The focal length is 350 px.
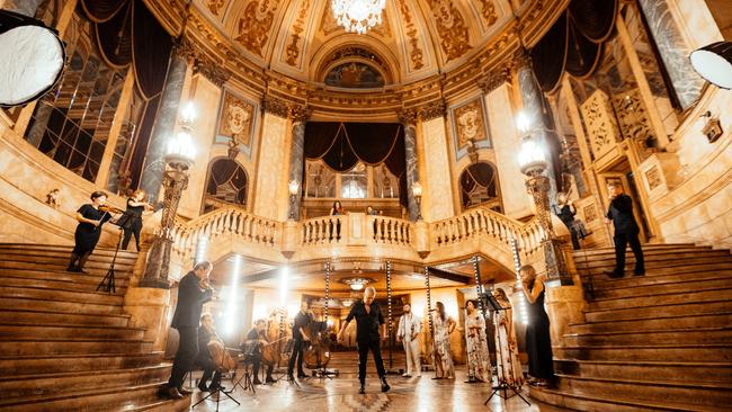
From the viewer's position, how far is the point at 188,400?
3.39 meters

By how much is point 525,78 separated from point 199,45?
10.6m

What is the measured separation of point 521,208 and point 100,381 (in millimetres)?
10193

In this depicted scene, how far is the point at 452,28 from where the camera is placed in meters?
13.8

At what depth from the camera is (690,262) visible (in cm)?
502

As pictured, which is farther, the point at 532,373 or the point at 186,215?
the point at 186,215

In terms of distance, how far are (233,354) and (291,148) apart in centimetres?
729

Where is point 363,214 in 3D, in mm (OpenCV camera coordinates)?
(-79, 236, 9734)

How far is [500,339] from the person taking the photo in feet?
13.3

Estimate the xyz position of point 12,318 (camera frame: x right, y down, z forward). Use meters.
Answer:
(-3.54, 1.13, 3.49)

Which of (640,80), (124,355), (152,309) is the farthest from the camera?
(640,80)

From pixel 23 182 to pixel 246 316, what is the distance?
6.92m

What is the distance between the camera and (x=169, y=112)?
9852 mm

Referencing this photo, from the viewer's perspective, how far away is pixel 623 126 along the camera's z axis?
28.1ft

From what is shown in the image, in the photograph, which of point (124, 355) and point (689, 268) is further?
point (689, 268)

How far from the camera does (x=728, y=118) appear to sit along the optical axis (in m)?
5.35

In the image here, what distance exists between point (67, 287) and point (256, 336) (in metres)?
3.39

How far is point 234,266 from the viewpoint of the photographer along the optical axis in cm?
933

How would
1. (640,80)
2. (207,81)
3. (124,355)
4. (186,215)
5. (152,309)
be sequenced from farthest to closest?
1. (207,81)
2. (186,215)
3. (640,80)
4. (152,309)
5. (124,355)

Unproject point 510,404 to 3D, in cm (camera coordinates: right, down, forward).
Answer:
(141, 193, 339)

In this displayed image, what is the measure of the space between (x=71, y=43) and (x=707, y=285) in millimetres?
11965

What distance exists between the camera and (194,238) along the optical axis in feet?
25.5

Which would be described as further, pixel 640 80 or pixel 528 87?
pixel 528 87
